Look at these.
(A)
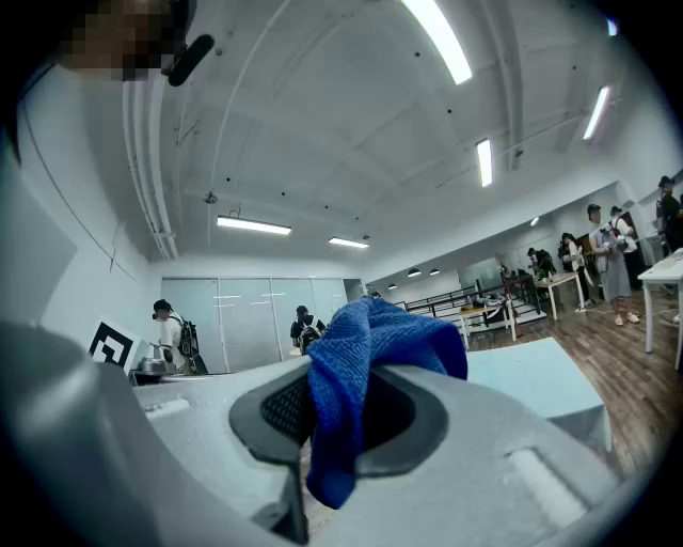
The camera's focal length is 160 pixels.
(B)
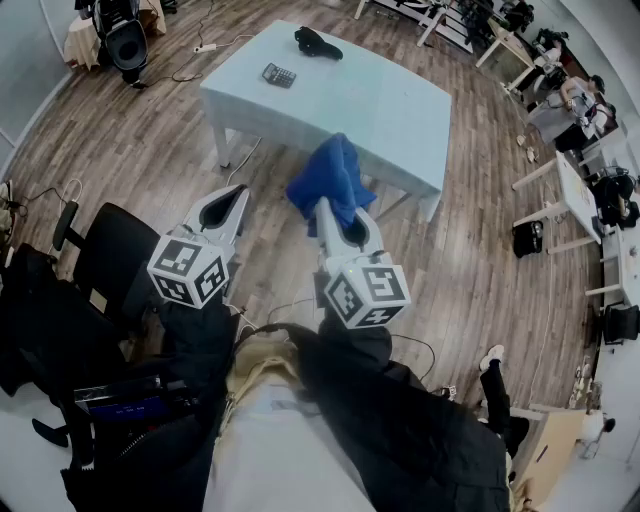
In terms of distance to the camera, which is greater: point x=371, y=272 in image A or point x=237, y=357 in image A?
point x=371, y=272 in image A
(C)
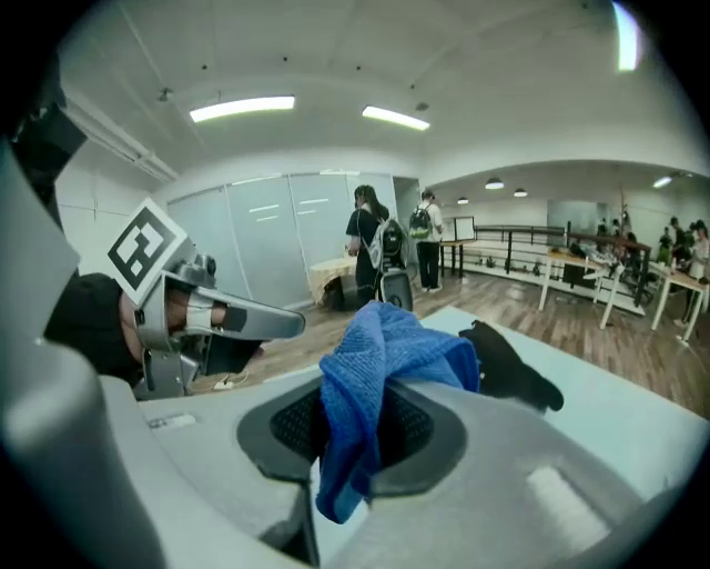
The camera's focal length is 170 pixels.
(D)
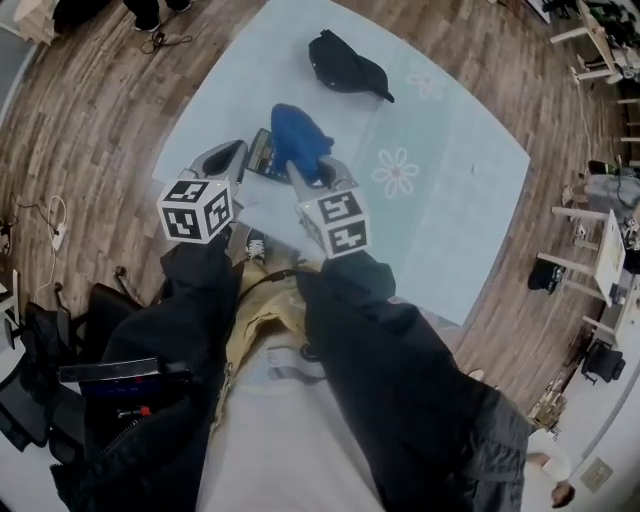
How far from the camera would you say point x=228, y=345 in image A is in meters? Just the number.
2.45
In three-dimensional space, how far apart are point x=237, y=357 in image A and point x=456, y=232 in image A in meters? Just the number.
5.58
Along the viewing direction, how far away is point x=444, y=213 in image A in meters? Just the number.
3.66
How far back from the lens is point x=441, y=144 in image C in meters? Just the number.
2.88
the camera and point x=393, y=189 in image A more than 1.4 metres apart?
yes
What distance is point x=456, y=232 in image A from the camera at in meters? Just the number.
3.53
